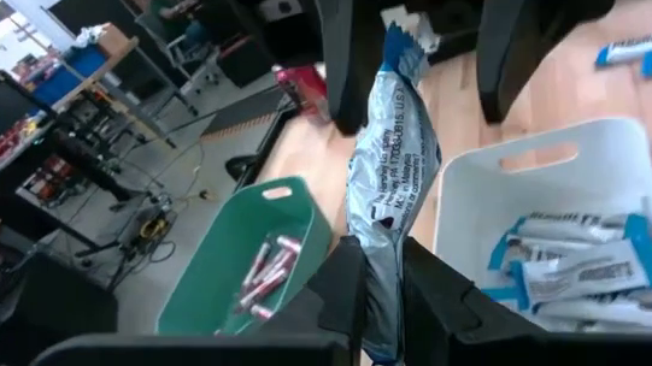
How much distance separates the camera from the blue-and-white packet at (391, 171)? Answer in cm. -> 9.5
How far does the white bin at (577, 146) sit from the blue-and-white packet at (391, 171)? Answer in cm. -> 25.0
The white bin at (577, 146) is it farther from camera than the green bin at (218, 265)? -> No.
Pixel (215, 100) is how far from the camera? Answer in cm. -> 466.9
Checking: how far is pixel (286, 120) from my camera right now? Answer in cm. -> 77.6
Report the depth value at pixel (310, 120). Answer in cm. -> 68.6
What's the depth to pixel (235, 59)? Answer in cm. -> 408.6
